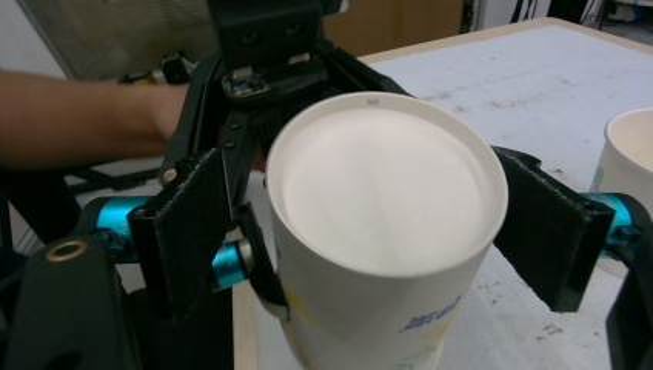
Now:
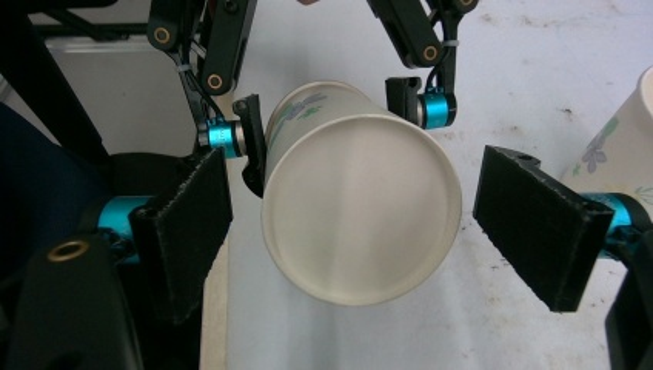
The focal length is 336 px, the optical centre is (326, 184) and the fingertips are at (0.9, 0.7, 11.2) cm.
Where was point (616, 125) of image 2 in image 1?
[603, 174]
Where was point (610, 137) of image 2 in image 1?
[602, 185]
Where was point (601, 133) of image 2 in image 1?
[593, 183]
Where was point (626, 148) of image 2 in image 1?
[618, 188]
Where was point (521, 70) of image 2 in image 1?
[504, 144]
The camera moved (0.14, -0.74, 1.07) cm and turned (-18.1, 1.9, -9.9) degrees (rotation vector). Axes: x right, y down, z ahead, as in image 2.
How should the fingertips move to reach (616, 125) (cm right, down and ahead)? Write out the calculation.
Match in image 1: (603, 174)
Lens distortion: small
Corrected for the turn = (603, 174) rotated by (18.1, -1.9, 9.9) degrees = (601, 115)
Disparity in x = 601 - 616 = -15 px
Pixels from centre = 601 - 326 = 275 px
Depth = (focal length * move right - pixels from centre * move ahead) / disparity = (336 * 0.14 - 275 * 1.07) / (-15) = (47.04 - 294.25) / (-15) = -247.21 / (-15) = 16.5 cm
Right of the camera ≈ 14.4 cm
Down from the camera ≈ -2.9 cm
Offset = (right, down, depth) - fingertips = (14.4, -2.9, 16.5) - (0.9, 0.7, 11.2) = (13.5, -3.6, 5.3) cm
Is that point where the fingertips would close? no
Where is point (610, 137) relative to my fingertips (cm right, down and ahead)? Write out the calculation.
Match in image 1: (602, 185)
Lens distortion: small
Corrected for the turn = (602, 185) rotated by (18.1, -1.9, 9.9) degrees = (596, 125)
Disparity in x = 596 - 610 = -14 px
Pixels from centre = 596 - 326 = 270 px
Depth = (focal length * move right - pixels from centre * move ahead) / disparity = (336 * 0.14 - 270 * 1.07) / (-14) = (47.04 - 288.9) / (-14) = -241.86 / (-14) = 17.3 cm
Right of the camera ≈ 14.8 cm
Down from the camera ≈ -2.4 cm
Offset = (right, down, depth) - fingertips = (14.8, -2.4, 17.3) - (0.9, 0.7, 11.2) = (13.9, -3.1, 6.1) cm
Is that point where the fingertips would close? no
